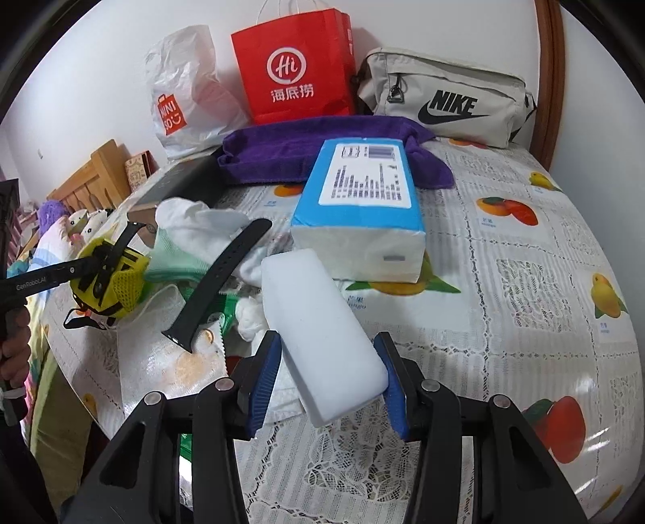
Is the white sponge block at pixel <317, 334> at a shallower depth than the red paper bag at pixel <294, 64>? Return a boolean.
true

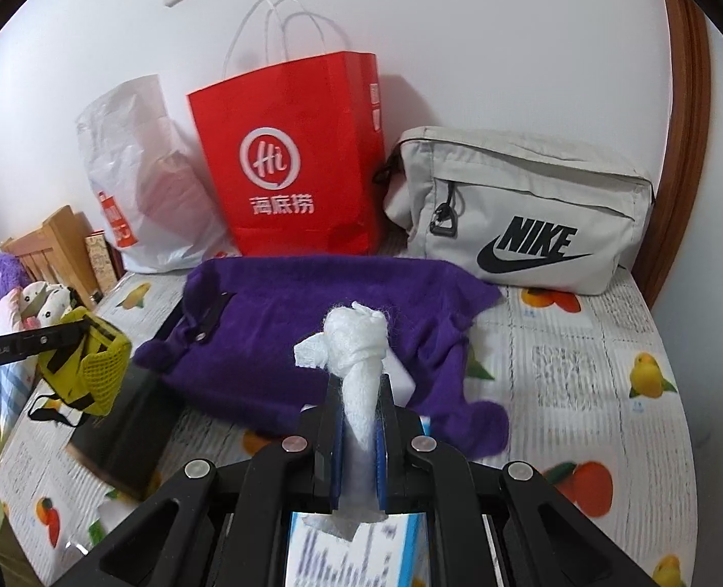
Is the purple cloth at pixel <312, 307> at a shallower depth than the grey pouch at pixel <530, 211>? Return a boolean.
false

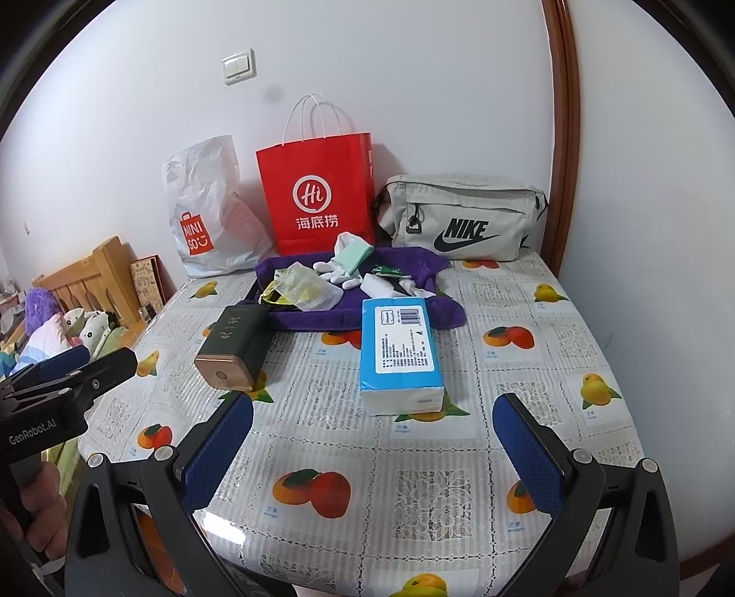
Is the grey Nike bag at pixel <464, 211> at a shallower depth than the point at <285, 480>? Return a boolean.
false

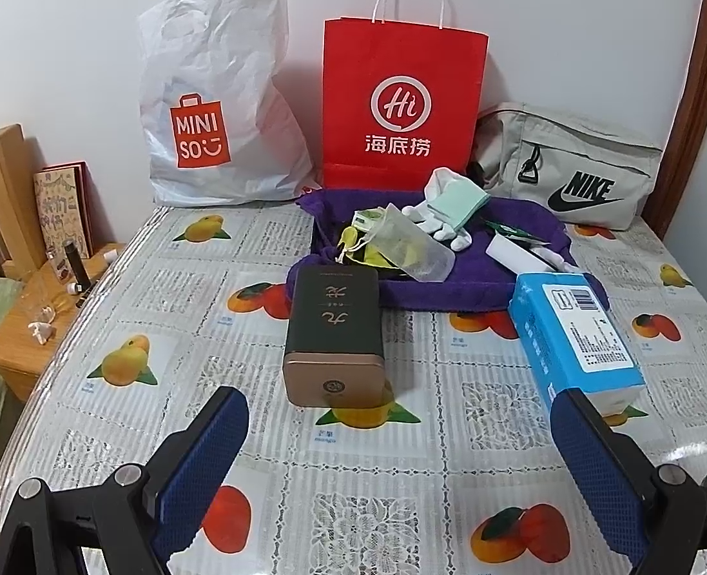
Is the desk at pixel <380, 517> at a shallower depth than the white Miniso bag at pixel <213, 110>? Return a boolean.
true

